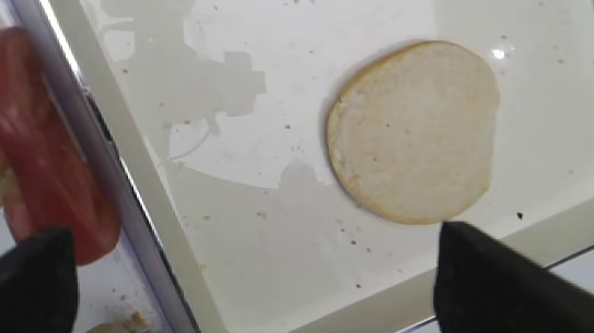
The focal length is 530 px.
fingertip-to-tray located at (232, 11) displacement: left 0.9 centimetres, up 3.6 centimetres and forward 14.0 centimetres
